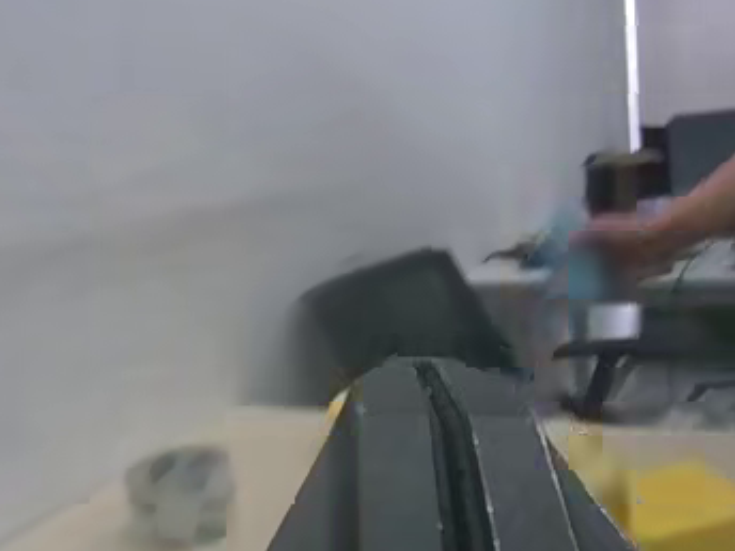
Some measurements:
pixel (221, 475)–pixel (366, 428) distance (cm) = 67.0
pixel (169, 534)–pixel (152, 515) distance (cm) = 2.1
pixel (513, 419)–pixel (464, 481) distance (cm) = 1.0
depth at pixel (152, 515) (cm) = 68.3
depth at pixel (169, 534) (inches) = 26.8
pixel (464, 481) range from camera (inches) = 2.7
